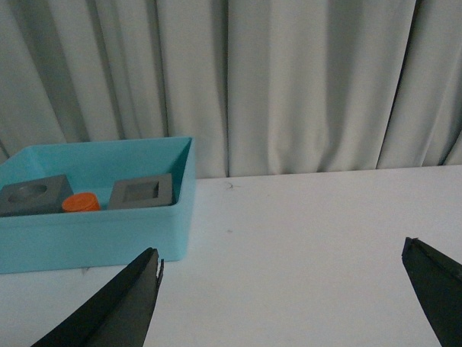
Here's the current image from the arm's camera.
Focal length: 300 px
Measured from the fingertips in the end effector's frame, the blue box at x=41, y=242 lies 28.2 centimeters to the left, 20.4 centimeters down and 23.2 centimeters forward.
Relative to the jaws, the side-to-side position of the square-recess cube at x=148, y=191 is 15.6 centimeters to the left.
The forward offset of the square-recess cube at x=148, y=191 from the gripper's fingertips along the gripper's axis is 31.8 centimeters.
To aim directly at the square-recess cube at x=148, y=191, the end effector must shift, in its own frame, down.
